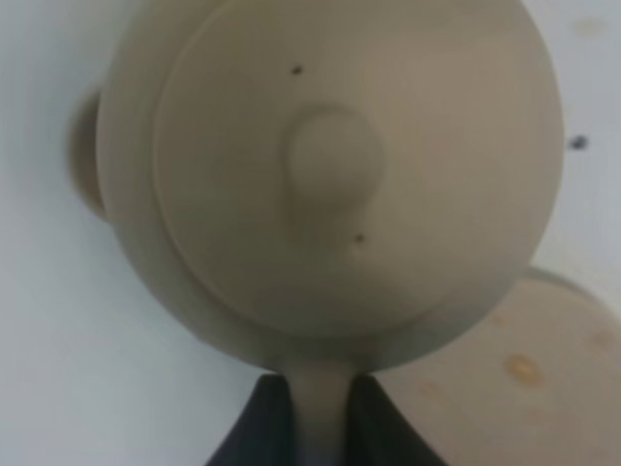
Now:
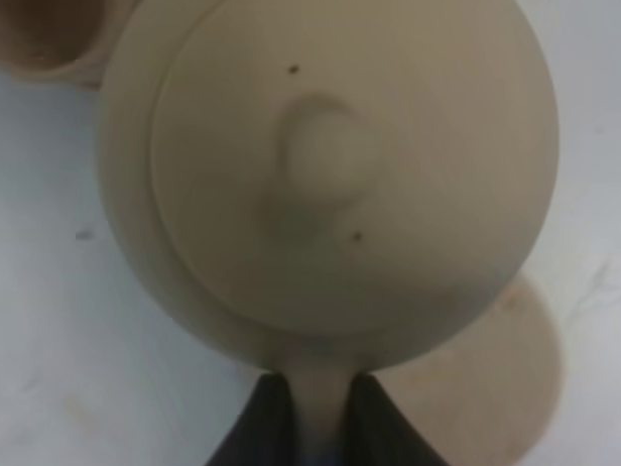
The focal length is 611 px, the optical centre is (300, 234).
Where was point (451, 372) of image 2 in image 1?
[576, 413]
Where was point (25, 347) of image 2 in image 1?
[191, 443]
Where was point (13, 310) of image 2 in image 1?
[175, 412]
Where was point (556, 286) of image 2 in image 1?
out of view
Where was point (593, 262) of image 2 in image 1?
out of view
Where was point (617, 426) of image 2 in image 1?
out of view
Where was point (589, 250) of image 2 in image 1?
out of view
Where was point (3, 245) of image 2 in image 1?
[157, 359]
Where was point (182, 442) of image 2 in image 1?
out of view
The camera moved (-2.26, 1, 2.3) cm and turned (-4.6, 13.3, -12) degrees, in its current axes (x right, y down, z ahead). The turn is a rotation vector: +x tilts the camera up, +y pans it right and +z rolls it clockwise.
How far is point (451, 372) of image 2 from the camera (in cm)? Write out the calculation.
In image 1: (576, 413)
Lens distortion: small
Corrected for the turn = (576, 413) rotated by (4.6, -13.3, 12) degrees = (382, 386)
Shift in x = 382 - 451 = -69 px
Pixels from centre = 382 - 300 = 82 px
Depth = (focal length × move right - pixels from centre × move ahead) / shift = (611 × (-2.26) - 82 × 2.3) / (-69) = (-1380.86 - 188.6) / (-69) = -1569.46 / (-69) = 22.7 cm
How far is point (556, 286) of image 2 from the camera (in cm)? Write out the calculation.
In image 1: out of view, so can't triangulate
Estimated depth ≈ 21.5 cm
